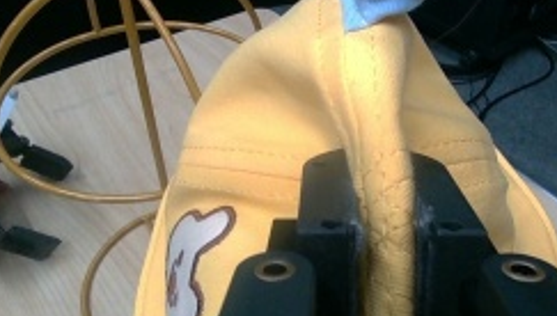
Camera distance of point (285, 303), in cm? That's 6.4 centimetres.
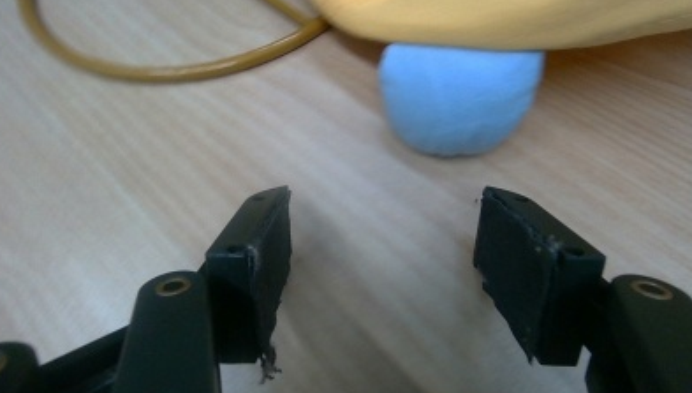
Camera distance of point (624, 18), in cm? That's 9.5 centimetres.
